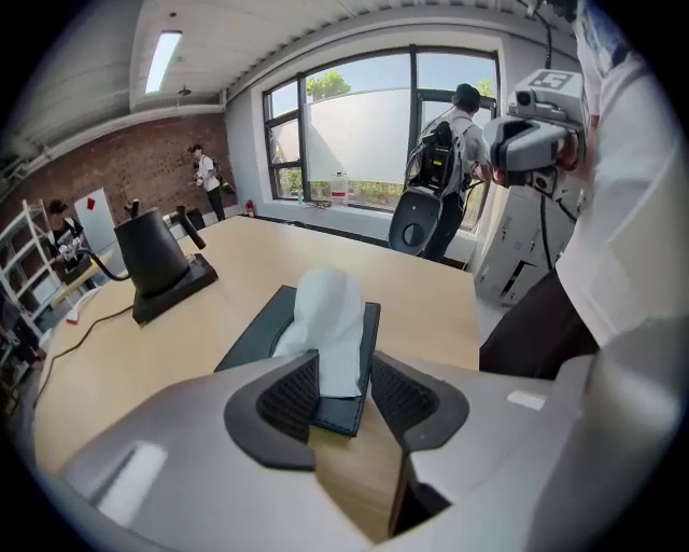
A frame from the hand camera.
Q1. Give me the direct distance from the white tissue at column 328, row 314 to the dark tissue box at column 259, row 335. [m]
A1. 0.068m

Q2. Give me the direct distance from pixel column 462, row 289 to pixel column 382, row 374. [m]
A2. 0.292m

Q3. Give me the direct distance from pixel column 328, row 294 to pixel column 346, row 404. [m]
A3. 0.077m

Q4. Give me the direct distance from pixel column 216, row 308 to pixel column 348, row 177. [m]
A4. 2.440m

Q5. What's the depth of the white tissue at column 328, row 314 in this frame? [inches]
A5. 4.4in

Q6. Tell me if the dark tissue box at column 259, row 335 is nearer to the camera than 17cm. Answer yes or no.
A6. yes

